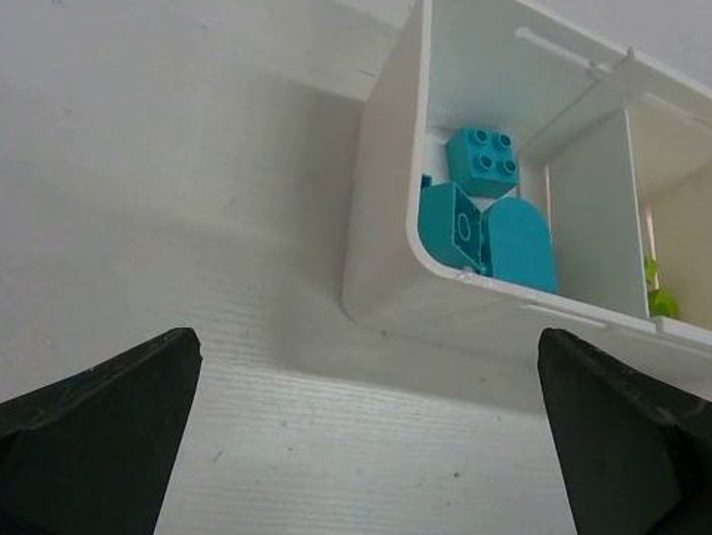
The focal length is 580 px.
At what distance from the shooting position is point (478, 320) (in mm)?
235

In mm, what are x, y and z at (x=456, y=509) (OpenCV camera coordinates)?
(46, 110, 259)

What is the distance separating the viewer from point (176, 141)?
26.6 centimetres

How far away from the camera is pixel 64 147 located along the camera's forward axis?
24.6cm

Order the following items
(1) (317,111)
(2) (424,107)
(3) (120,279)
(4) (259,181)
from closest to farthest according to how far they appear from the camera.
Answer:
1. (2) (424,107)
2. (3) (120,279)
3. (4) (259,181)
4. (1) (317,111)

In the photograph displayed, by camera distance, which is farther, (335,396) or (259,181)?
(259,181)

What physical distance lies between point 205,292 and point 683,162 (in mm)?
282

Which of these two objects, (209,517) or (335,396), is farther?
(335,396)

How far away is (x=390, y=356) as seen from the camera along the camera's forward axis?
0.892 feet

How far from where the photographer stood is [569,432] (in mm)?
122

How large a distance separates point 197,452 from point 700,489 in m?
0.193

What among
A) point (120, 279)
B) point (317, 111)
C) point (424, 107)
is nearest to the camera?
point (424, 107)

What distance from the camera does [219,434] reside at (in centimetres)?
23.2

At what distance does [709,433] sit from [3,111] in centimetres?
26.5

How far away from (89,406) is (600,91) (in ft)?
0.921

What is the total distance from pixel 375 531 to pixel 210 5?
0.861 feet

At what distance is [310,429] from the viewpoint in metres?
0.246

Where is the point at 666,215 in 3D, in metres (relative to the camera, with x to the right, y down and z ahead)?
(0.200, -0.033, 0.357)

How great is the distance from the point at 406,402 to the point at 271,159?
5.18 inches

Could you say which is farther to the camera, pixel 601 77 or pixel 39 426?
pixel 601 77

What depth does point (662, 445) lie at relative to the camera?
0.080 metres

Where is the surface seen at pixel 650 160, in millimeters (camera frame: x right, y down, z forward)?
(176, -64, 334)

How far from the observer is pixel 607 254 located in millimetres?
282
